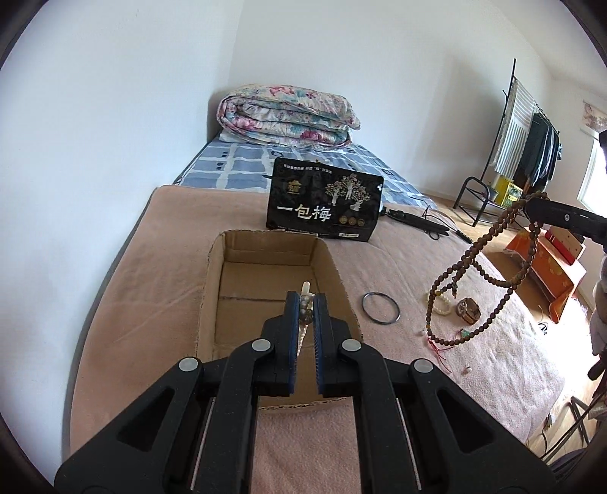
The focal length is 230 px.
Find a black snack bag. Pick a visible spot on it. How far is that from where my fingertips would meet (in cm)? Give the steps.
Where the fingertips would meet: at (303, 301), depth ≈ 13.1 cm
Black snack bag: at (323, 199), depth ≈ 47.3 cm
Forward = object depth - fingertip depth = 47.3 - 13.1 = 34.2 cm
Right of the fingertips ≈ 3.9 cm
Down from the fingertips ≈ -11.7 cm
Straight-line distance = √(forward² + right² + down²) = √(34.2² + 3.9² + (-11.7)²) = 36.4 cm
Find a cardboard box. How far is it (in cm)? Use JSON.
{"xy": [253, 268], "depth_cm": 37.9}
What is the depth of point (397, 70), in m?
1.327
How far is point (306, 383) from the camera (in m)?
0.238
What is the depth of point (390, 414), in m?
0.046
